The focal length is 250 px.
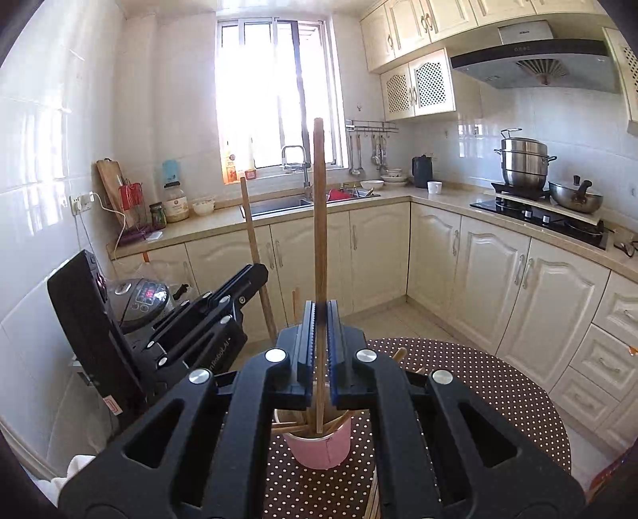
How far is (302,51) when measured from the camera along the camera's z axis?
1.56m

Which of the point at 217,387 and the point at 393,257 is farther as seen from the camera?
the point at 393,257

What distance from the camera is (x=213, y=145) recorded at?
144.3 cm

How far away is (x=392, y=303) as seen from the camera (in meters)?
1.64

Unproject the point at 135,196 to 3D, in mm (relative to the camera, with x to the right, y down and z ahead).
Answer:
(-1001, -269, 1044)

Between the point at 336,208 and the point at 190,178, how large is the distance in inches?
39.11

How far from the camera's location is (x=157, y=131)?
1.23 m

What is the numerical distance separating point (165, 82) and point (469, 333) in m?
2.47

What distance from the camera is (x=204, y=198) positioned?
150.4 centimetres

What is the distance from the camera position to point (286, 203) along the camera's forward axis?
1.53 m

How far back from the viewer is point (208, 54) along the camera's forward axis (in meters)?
1.21

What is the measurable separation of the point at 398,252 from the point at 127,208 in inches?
62.09

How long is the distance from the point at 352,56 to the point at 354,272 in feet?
5.67

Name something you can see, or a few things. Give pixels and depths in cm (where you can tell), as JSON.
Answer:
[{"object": "pink cup", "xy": [319, 446], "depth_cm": 17.8}, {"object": "cup run cream cabinets", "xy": [379, 256], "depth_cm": 146.1}, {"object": "stove", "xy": [542, 219]}, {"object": "sink", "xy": [278, 205]}, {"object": "steamer pot", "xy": [521, 162], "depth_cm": 83.3}]

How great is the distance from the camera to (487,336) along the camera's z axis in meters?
1.00

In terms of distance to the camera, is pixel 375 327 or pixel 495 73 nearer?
pixel 495 73

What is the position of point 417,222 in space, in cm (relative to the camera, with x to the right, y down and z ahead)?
(59.8, -14.3, 141.5)

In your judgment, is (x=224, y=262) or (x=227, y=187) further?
(x=227, y=187)
